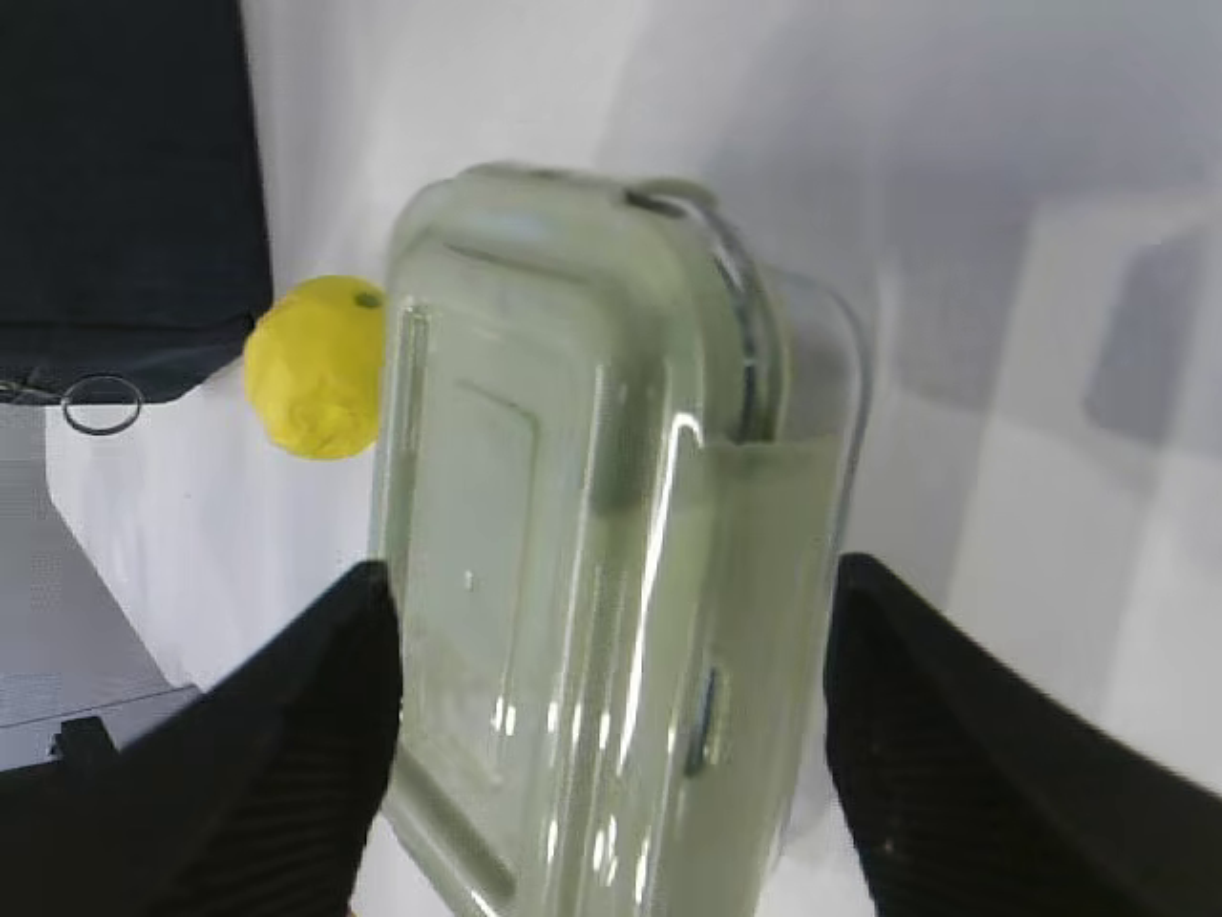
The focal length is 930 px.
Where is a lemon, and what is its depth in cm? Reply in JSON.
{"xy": [317, 369], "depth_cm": 28.5}
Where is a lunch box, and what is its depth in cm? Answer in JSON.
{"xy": [594, 535], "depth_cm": 15.3}
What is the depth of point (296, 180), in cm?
38.6
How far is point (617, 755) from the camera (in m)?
0.15
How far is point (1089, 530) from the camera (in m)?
0.15
